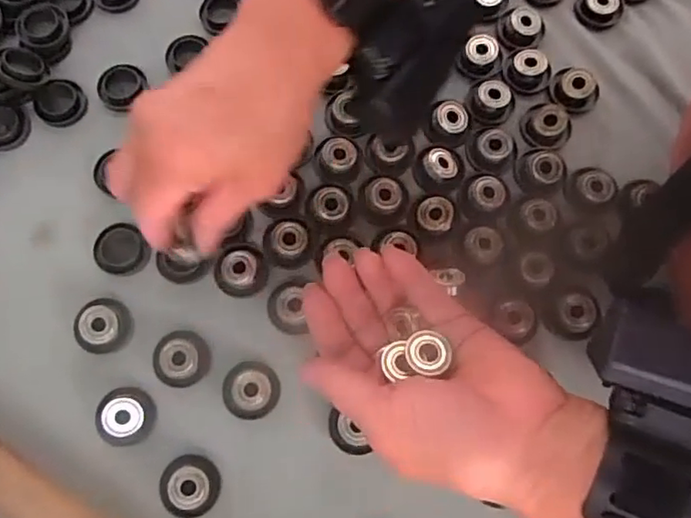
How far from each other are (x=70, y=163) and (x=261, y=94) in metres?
0.182

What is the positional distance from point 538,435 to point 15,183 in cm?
33.3

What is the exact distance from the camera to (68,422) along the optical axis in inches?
12.42

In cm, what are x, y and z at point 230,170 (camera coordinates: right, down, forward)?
(-5.1, -4.0, 26.1)

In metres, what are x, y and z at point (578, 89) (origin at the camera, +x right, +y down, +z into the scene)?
(0.153, -0.112, 0.391)

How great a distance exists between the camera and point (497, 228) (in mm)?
361

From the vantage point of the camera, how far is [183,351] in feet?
1.077

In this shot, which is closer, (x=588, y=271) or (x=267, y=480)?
(x=267, y=480)

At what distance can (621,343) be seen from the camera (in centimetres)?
23.0

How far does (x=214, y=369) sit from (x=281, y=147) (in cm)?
14.3

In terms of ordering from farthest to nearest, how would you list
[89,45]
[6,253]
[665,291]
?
[89,45] → [6,253] → [665,291]

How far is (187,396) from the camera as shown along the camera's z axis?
1.085 feet

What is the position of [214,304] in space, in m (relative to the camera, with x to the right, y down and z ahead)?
(-0.079, 0.027, 0.346)

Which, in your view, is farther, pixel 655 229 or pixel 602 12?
pixel 602 12

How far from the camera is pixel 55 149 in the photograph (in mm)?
369

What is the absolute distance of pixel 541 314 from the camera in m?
0.350

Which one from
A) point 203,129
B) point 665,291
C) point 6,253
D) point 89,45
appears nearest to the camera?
point 203,129

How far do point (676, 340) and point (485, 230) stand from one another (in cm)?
14.7

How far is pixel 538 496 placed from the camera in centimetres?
22.1

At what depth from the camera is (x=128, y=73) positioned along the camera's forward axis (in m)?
0.383

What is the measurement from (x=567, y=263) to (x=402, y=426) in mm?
175

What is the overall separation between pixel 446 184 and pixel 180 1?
0.225 m
